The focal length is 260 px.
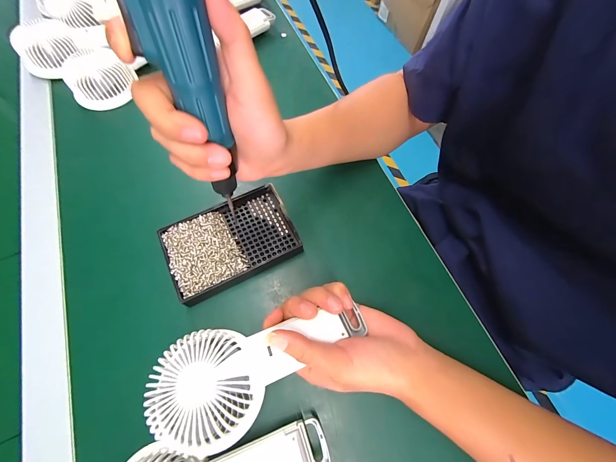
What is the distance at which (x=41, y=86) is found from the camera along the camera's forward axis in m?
0.39

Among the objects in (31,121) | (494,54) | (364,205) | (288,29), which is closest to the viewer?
(494,54)

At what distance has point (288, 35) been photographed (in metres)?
0.46

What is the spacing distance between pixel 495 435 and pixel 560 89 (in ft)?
0.86

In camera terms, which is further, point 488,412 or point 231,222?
point 231,222

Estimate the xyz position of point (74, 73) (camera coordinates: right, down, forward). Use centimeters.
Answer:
(-31.9, -21.5, 35.7)

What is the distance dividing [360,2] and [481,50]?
237.6 centimetres

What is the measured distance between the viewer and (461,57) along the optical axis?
9.92 inches

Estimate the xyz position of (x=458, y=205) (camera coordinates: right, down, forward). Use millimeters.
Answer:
(211, -36, 367)

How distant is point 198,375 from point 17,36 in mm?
527

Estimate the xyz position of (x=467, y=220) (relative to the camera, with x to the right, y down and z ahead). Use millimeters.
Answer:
(216, -14, 355)

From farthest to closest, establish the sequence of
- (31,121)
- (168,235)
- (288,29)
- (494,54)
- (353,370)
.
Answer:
(288,29) → (31,121) → (168,235) → (494,54) → (353,370)

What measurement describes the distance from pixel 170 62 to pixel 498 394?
0.34 m

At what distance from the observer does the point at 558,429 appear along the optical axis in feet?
0.67

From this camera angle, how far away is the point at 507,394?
22.0 cm

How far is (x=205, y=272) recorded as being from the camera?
10.62 inches

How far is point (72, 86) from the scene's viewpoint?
36.4 centimetres

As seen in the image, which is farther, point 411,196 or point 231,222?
point 411,196

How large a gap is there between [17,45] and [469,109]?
1.969 ft

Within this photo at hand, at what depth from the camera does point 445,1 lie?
1.01m

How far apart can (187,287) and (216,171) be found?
13.6 centimetres

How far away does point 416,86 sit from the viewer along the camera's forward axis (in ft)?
0.99

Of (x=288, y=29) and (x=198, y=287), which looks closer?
(x=198, y=287)
